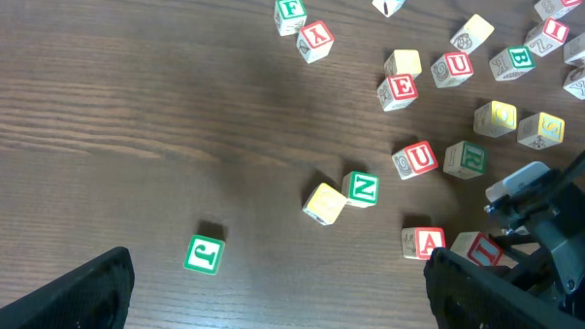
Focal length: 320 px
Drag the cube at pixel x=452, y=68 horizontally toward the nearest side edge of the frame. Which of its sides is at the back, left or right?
left
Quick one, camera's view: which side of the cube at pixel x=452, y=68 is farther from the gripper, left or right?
right
